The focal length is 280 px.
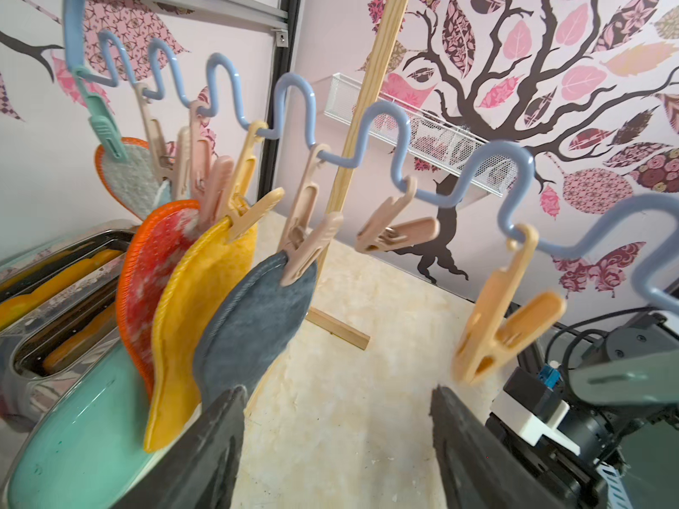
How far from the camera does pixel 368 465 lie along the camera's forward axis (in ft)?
1.307

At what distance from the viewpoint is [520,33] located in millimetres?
532

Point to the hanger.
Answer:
[404, 132]

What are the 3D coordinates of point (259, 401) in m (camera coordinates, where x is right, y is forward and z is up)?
(-0.116, 0.415, -0.199)

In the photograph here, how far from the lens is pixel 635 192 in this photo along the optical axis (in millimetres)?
606

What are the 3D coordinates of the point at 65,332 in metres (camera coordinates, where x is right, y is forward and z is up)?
(-0.223, 0.228, -0.060)

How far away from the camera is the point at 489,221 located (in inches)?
28.45

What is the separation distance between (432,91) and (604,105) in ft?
1.060

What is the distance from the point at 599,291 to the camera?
0.730 metres

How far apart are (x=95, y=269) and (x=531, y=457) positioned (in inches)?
17.91

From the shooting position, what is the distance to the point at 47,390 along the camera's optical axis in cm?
19.3

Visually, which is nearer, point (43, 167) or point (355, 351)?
point (43, 167)

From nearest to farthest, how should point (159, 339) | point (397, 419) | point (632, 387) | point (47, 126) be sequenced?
1. point (159, 339)
2. point (632, 387)
3. point (47, 126)
4. point (397, 419)

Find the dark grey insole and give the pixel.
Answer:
(252, 325)

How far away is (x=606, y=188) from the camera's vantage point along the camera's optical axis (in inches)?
24.30

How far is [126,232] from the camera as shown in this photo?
12.51 inches

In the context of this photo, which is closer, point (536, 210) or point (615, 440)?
point (615, 440)

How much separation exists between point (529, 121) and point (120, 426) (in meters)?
0.788

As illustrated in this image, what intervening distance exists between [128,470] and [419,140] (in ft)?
2.358

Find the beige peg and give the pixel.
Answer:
(305, 238)
